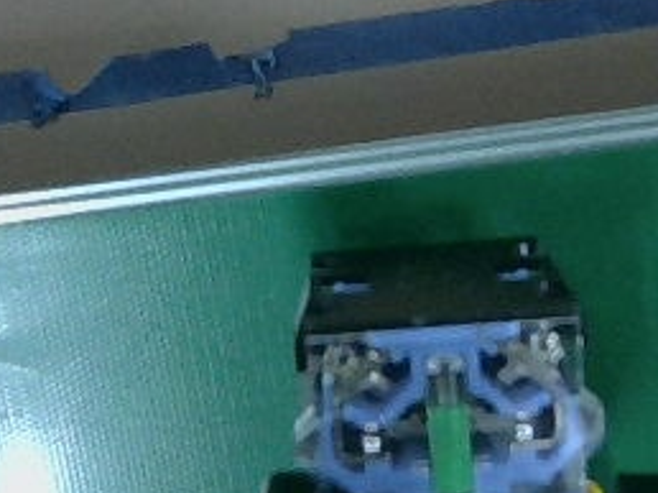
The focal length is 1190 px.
Question: At what distance from the camera does point [330, 420] appear? In centimeters, please.
Answer: 16 cm, roughly.

Question: what is distance between point [304, 100] and point [330, 420]
In centimeters, please.
Answer: ~10 cm

Question: From the camera's point of view, which is nearer: point [603, 338] or point [304, 100]?
Answer: Point [603, 338] is closer to the camera.

Question: What is the depth value of point [230, 481]? In centimeters, please.
Answer: Maybe 19 cm.

Question: So how far away from us is point [258, 190] in this picture? In centimeters, please.
Answer: About 18 cm.

